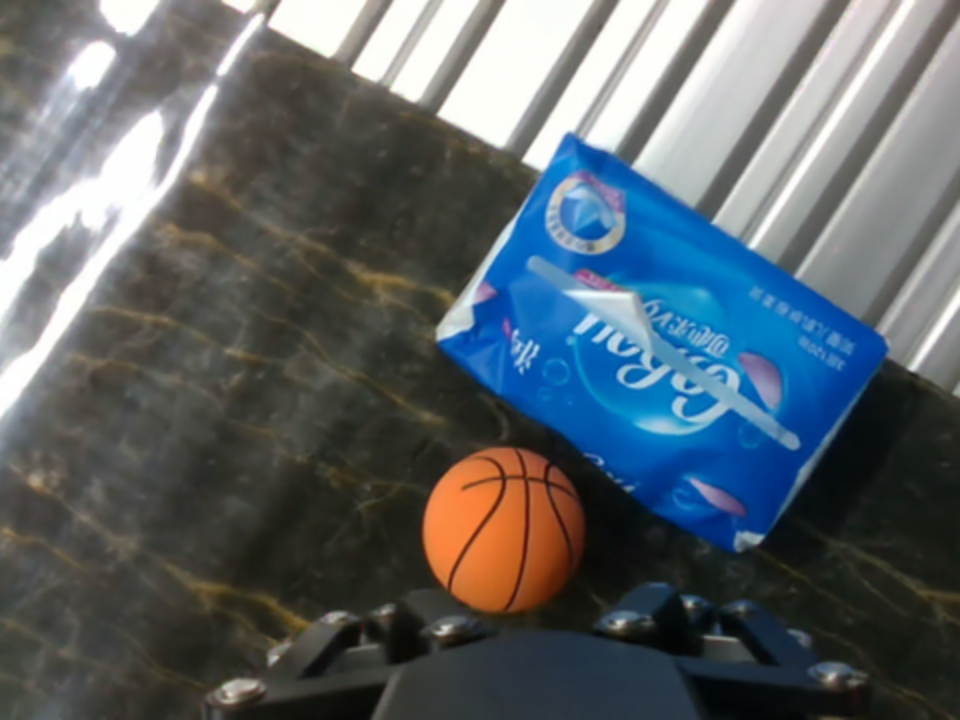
the ball at column 505, row 529 measured width ... 5.8 centimetres
the packet at column 665, row 369 physical width ... 9.4 centimetres
physical length of the packet at column 665, row 369 ... 13.8 centimetres
camera-to-packet at column 665, row 369 distance ... 31.0 centimetres
